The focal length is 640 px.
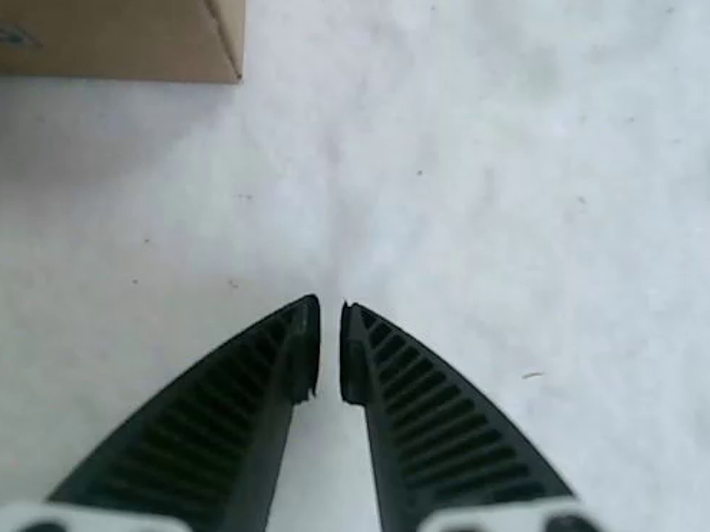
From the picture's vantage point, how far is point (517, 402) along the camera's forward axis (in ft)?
0.502

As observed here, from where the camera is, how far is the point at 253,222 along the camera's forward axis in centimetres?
15.1

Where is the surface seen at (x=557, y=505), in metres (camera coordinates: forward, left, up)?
(0.080, -0.025, -0.030)

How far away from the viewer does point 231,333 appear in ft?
0.490

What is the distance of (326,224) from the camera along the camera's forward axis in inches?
5.98

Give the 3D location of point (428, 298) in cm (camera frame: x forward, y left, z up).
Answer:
(15.3, -1.7, -0.8)

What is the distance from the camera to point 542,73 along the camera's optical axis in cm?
15.7

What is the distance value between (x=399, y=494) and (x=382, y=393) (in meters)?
0.022

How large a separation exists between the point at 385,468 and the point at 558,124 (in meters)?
0.101

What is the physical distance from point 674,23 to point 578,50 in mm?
25

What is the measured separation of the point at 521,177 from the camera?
6.12 inches

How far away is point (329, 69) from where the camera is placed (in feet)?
0.503

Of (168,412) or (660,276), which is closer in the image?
(168,412)

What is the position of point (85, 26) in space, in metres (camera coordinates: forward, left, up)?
(0.114, 0.047, 0.042)

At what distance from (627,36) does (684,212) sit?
1.80 inches

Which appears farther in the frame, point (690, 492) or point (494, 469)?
point (690, 492)

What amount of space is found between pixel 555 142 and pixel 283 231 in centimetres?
6.9

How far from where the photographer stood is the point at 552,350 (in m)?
0.154

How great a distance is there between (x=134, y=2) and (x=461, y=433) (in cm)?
8.5

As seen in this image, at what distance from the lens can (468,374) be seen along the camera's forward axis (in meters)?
0.153
